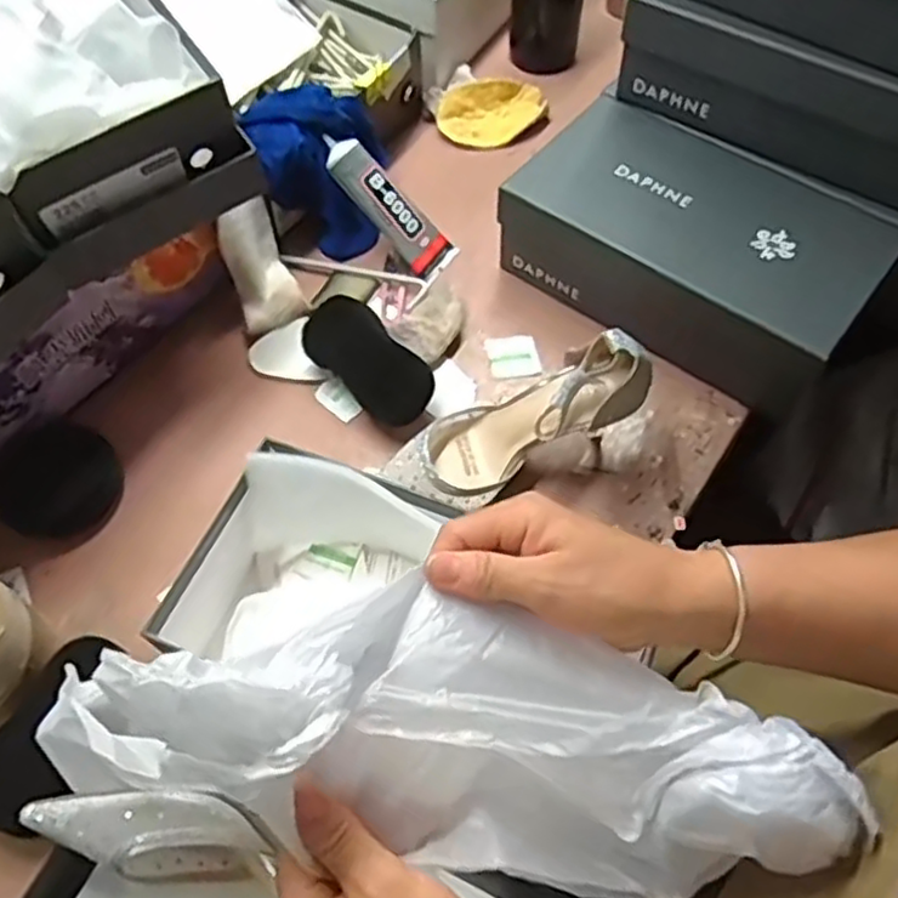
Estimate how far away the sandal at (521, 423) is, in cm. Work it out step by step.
Edges: (407, 489), (641, 345)
Real size: about 20.7 cm
Apparent size = sqrt((641 - 407)^2 + (489 - 345)^2) = 275 px
Focal length: about 800 px
Distance = focal length * real size / apparent size = 800 * 20.7 / 275 = 60.2 cm
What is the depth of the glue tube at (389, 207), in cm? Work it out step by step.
Edges: (324, 134), (439, 271)
Real size: about 16.6 cm
Apparent size = sqrt((439 - 324)^2 + (271 - 134)^2) = 179 px
Distance = focal length * real size / apparent size = 800 * 16.6 / 179 = 74.2 cm
